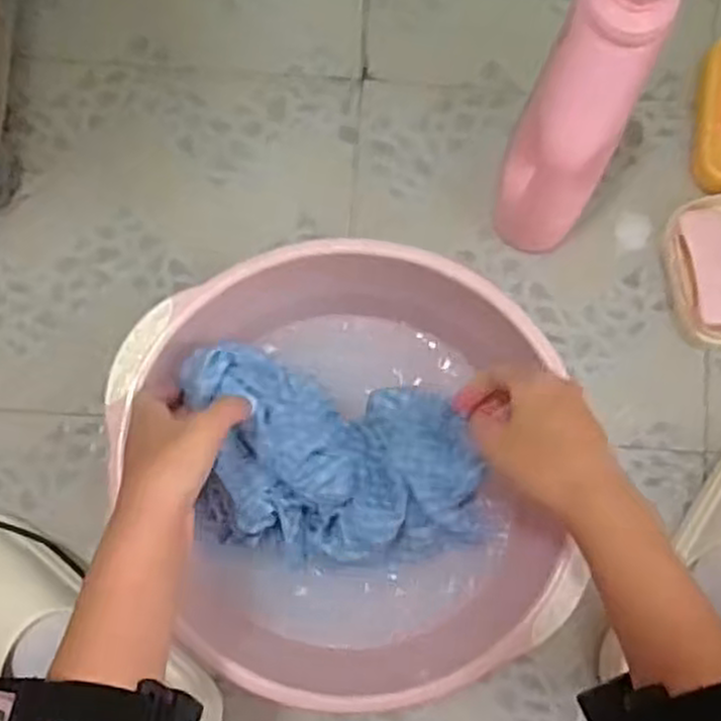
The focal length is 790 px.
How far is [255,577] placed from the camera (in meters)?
0.56

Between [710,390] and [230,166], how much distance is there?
441 mm

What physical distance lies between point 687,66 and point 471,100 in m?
0.18

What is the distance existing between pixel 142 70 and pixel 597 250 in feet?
1.36

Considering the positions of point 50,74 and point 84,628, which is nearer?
point 84,628

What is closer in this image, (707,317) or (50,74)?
(707,317)

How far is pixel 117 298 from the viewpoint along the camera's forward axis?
0.68m

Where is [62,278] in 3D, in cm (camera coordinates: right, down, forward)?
(-24.6, -6.1, 68.0)

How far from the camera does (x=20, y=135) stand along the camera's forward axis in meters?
0.70

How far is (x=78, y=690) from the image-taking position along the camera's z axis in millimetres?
339

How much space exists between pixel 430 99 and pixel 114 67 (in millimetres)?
269

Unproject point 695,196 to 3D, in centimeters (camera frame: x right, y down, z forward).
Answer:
(27.7, -12.9, 67.5)

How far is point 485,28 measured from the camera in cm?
71.7

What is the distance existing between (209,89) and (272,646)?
469mm

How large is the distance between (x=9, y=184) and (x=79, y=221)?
0.07 metres

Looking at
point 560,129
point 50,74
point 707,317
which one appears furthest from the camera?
point 50,74

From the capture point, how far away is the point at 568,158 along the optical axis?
55.9 centimetres

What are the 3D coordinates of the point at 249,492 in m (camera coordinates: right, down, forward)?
(-0.075, 0.093, 0.530)

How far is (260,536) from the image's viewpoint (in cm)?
56.6

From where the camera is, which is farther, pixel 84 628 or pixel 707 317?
pixel 707 317

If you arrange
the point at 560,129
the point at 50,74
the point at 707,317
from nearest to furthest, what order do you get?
the point at 560,129 → the point at 707,317 → the point at 50,74

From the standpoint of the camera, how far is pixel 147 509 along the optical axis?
403mm

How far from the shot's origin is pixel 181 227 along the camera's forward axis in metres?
0.69
